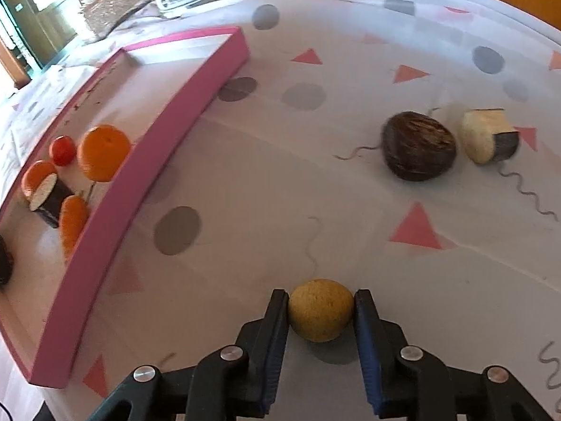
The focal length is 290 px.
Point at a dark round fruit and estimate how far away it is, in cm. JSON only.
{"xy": [417, 145], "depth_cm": 14.5}
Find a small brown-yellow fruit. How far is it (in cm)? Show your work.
Pixel: (320, 307)
Edge pixels: (313, 342), (326, 279)
Apparent size = sqrt((326 - 313)**2 + (342 - 279)**2) = 64 px
True size ~ 2.5 cm
Distance = focal length * true size / apparent size = 290 * 2.5 / 64 = 11.3 cm
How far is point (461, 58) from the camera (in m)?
0.207
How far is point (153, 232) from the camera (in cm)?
15.2
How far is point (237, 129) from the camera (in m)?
0.183
